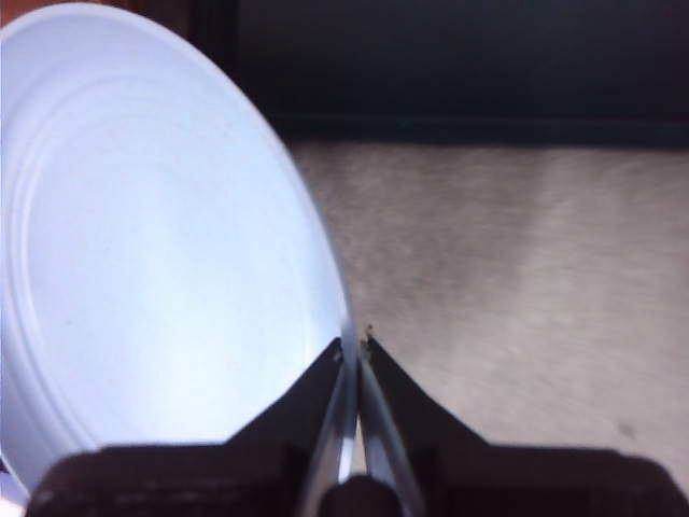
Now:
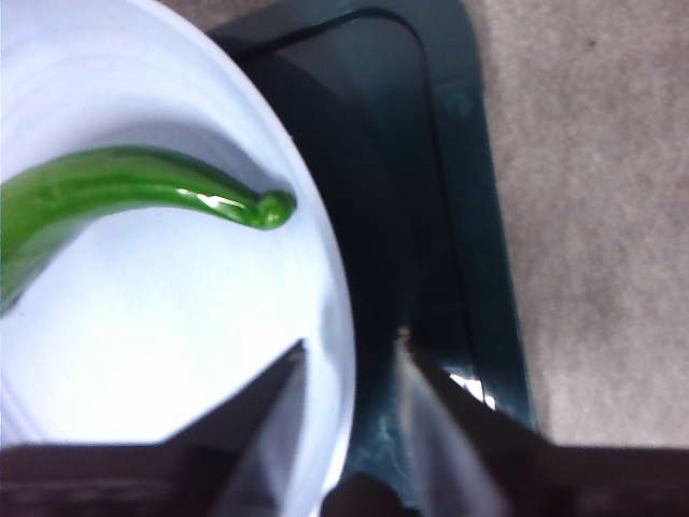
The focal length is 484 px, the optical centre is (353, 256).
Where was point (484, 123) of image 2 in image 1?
out of view
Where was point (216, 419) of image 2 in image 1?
on the gripper
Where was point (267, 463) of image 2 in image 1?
on the gripper
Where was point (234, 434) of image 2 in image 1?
on the gripper
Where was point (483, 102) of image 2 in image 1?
out of view
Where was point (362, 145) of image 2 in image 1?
out of view
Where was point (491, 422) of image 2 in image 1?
on the gripper
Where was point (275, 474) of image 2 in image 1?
on the gripper
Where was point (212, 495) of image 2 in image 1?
on the gripper
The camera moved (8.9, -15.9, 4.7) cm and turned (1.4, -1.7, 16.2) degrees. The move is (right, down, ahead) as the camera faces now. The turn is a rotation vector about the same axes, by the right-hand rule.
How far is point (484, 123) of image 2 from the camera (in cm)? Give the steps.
In image 1: out of view, so can't triangulate
Estimated depth ≈ 12.3 cm
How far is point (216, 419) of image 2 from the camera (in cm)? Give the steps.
In image 1: it moves with the camera, so can't triangulate
Estimated depth ≈ 8.7 cm
